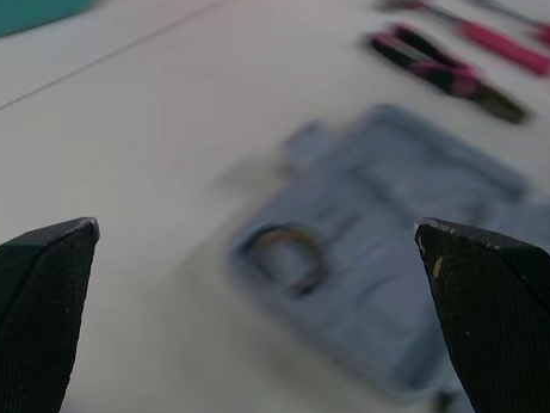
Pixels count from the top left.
the pliers at (402, 45) camera distance: 42.6 cm
longest side of the pliers at (402, 45): 14.7 cm
